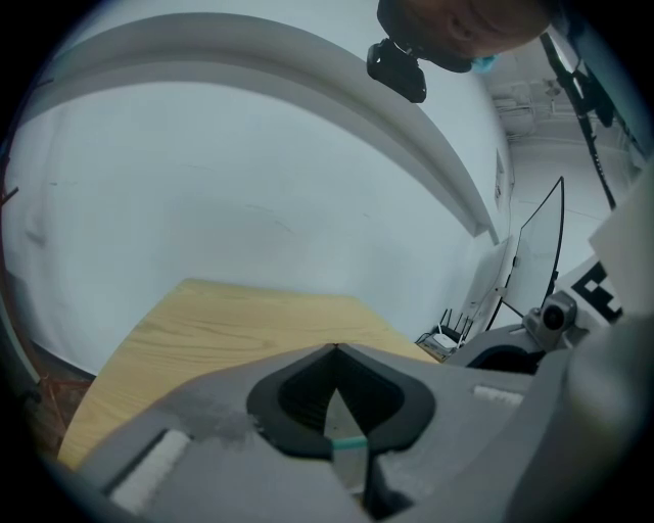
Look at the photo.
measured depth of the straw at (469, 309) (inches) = Not in this picture.
white wall pixel = (255, 203)
